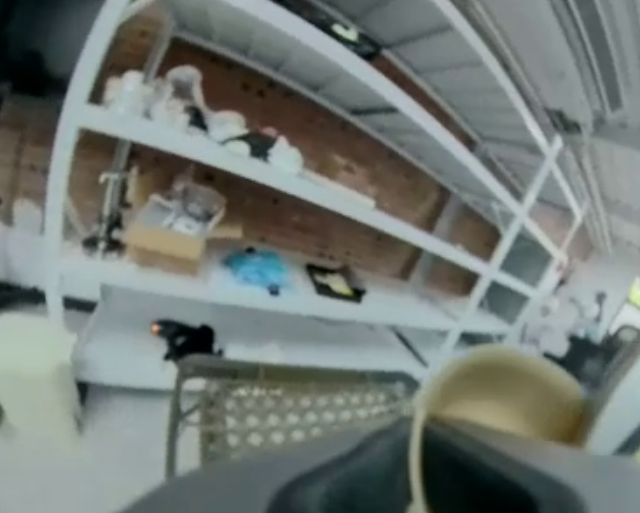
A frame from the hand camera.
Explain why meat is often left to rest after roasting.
Resting lets the juices settle back through the meat, so less is lost when it is carved.

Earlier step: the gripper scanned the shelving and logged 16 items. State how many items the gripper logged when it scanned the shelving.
It logged 16 items.

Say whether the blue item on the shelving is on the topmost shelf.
No, the blue item is on a lower shelf, to the right of the cardboard box.

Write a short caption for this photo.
A tilted wrist-camera view of white metal shelves holding assorted items against a brick wall.

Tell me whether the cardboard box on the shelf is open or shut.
The cardboard box is open, with things sticking out of its top.

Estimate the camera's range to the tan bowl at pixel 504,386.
10.9 centimeters

